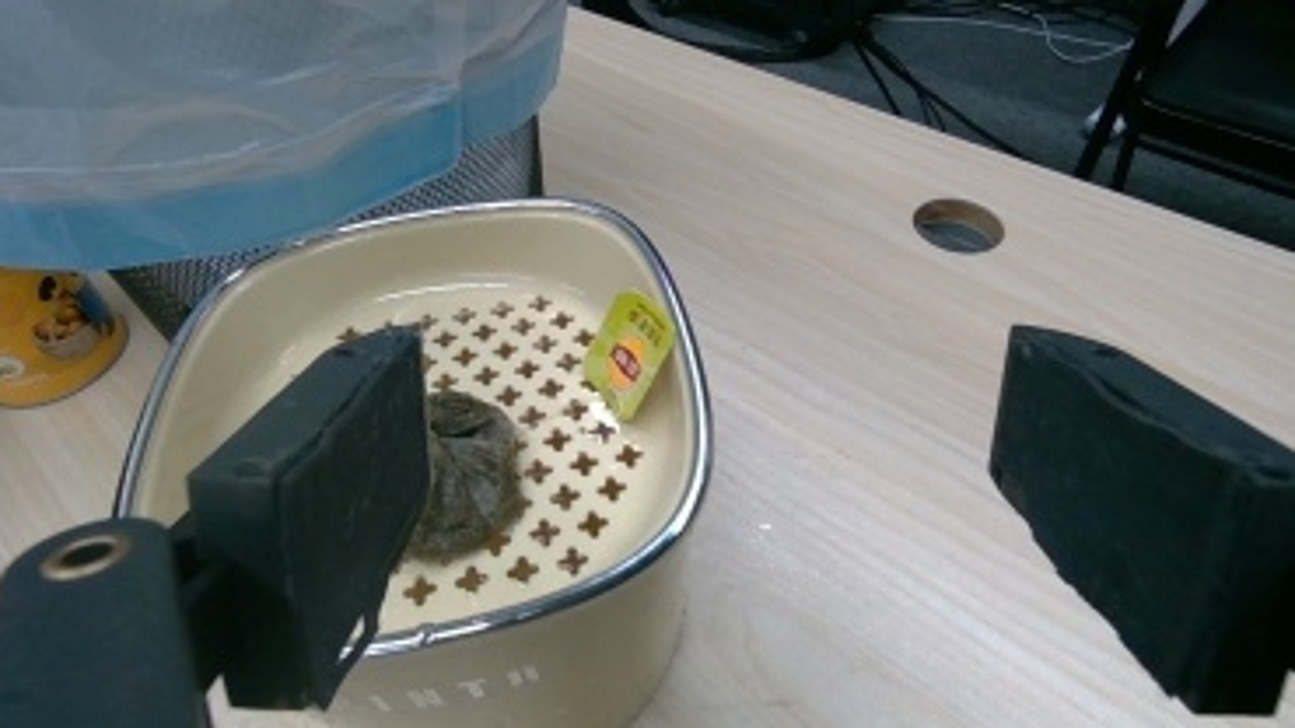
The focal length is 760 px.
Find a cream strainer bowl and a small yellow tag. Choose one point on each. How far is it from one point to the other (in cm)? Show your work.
Cream strainer bowl: at (523, 645), depth ≈ 16.2 cm
Small yellow tag: at (631, 348), depth ≈ 21.9 cm
Difference across the image ≈ 6.5 cm
Depth difference = 21.9 − 16.2 = 5.7 cm
Straight-line distance = √(difference across the image² + depth difference²) = √(6.5² + 5.7²) = 8.6 cm
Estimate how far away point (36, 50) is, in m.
0.18
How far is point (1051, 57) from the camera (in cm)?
185.6
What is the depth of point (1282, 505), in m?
0.06
